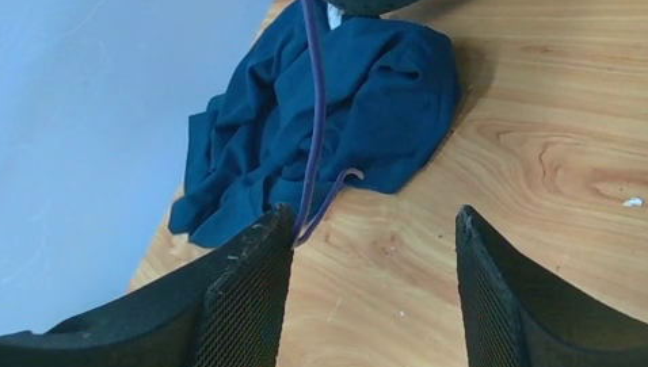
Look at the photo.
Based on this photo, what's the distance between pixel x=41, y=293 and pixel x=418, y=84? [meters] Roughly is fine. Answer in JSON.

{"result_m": 0.60}

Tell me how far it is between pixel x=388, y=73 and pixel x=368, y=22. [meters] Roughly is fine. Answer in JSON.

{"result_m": 0.07}

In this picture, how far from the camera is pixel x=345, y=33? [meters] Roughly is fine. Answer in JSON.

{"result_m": 0.49}

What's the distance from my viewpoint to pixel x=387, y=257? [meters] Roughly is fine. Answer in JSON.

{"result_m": 0.43}

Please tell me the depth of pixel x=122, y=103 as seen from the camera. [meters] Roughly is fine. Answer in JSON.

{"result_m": 0.78}

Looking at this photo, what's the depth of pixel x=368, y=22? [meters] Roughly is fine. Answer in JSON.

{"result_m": 0.47}

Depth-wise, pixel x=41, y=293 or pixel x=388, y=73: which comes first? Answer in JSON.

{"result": "pixel x=388, y=73"}

